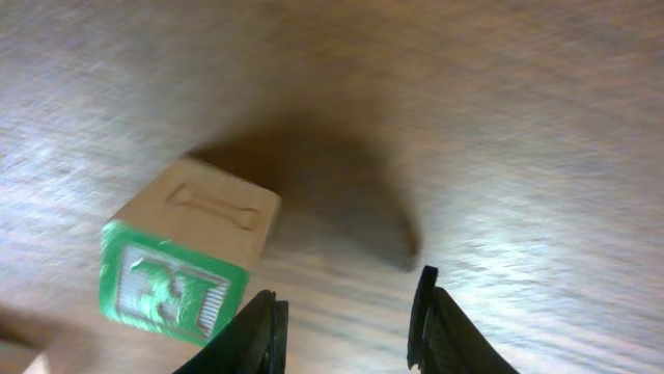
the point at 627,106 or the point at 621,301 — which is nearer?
the point at 627,106

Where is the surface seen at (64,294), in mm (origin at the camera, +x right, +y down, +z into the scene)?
(-97, 40, 122)

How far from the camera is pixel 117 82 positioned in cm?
8.3

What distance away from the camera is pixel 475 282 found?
10.6 centimetres

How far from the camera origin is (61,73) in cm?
8.3

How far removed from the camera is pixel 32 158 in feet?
0.31

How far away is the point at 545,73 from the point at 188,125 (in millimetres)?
87

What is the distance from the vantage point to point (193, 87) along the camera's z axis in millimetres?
82

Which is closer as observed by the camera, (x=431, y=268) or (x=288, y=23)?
(x=288, y=23)

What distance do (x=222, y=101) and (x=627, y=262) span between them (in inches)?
4.85

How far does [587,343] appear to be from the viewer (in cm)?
11.6

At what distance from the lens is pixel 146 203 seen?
3.15 inches

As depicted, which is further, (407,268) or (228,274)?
(407,268)

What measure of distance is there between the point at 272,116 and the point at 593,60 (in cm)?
7.4

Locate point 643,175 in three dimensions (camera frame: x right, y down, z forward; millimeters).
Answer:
(80, -3, 85)

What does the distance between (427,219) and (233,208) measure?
0.05 metres

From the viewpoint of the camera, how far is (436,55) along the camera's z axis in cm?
7.5

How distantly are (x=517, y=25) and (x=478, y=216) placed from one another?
0.05 metres

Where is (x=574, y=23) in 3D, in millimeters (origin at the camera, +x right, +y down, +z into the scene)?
(52, -34, 70)

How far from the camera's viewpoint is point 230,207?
87 millimetres

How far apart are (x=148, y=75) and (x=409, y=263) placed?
0.09 metres
